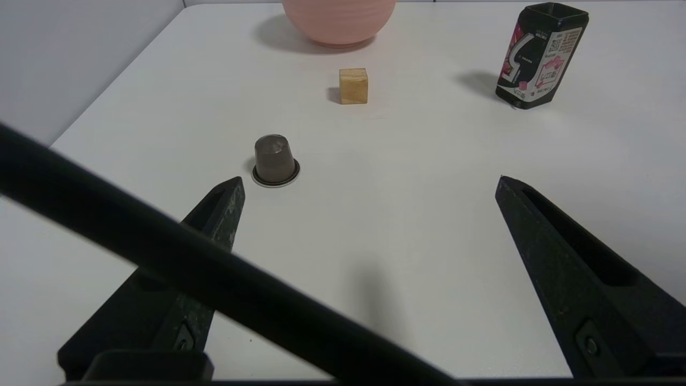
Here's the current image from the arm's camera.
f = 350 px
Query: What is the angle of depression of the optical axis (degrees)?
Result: about 45 deg
